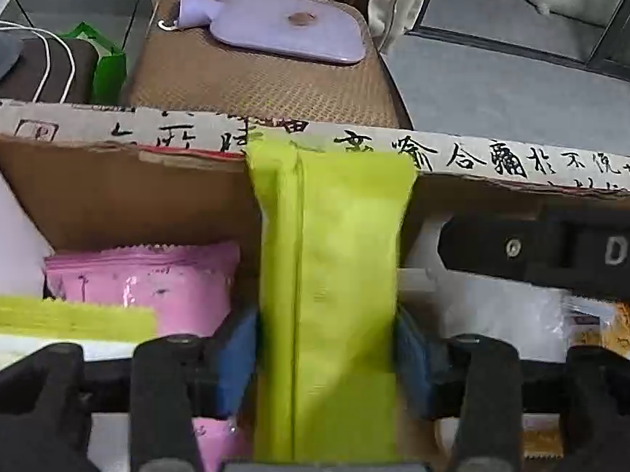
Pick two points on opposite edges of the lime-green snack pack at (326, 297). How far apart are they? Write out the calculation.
Actual size ≈ 3.7 cm
Edge pixels: (258, 299), (397, 296)
Size in pixels = sqrt((397 - 258)^2 + (299 - 296)^2) = 139 px
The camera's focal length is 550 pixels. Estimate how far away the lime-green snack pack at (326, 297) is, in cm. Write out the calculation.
Depth = focal length * actual size / size in pixels = 550 * 3.7 / 139 = 14.6 cm
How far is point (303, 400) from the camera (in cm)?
13.0
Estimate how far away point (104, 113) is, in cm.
26.7
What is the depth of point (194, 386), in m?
0.091
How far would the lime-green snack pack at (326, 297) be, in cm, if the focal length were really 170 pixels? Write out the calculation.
Depth = focal length * actual size / size in pixels = 170 * 3.7 / 139 = 4.5 cm
